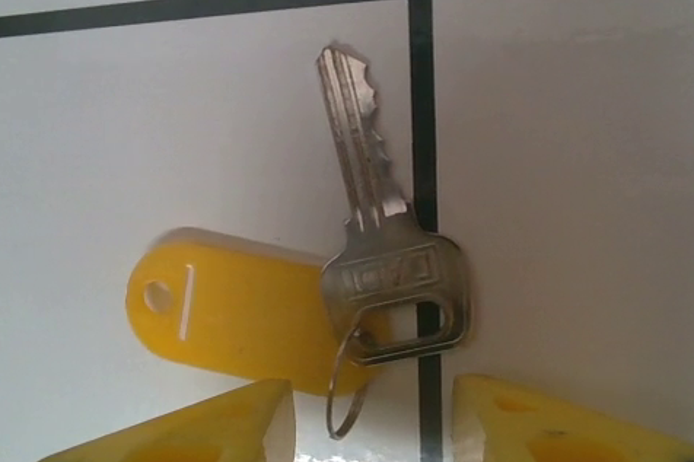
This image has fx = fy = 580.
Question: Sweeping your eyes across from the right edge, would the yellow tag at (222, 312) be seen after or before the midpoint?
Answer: After.

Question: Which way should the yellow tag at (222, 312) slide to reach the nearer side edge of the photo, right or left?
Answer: Left.

